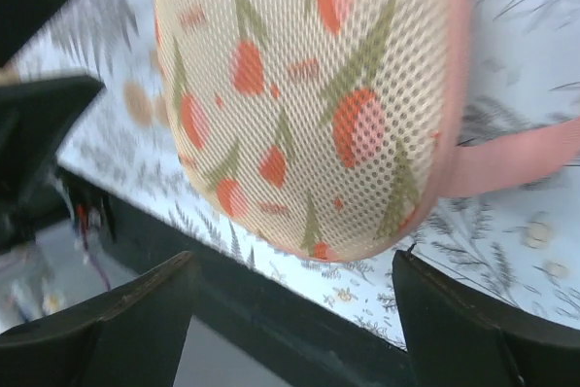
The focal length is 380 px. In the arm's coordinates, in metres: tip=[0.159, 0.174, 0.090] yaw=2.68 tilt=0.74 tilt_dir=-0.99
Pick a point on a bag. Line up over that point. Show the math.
Bag: pixel (314, 85)
Going straight down, the gripper lands at: (335, 229)
Offset right in the image ≈ -0.011 m
Offset up in the image ≈ 0.060 m
Image right, in the arm's axes = (cos(yaw), sin(yaw)) = (cos(2.68), sin(2.68)) = (-0.895, 0.445)
Image up, in the arm's axes = (-sin(yaw), cos(yaw)) = (-0.445, -0.895)
Move = offset right · image right + offset up · image up = -0.011 · (-0.895, 0.445) + 0.060 · (-0.445, -0.895) = (-0.017, -0.059) m
Goal = tip + move = (0.159, 0.174) + (-0.017, -0.059) = (0.142, 0.115) m
Length of the move = √((-0.017)² + (-0.059)²) = 0.061 m
Already lined up (within 0.02 m)? 0.061 ≥ 0.02, so no
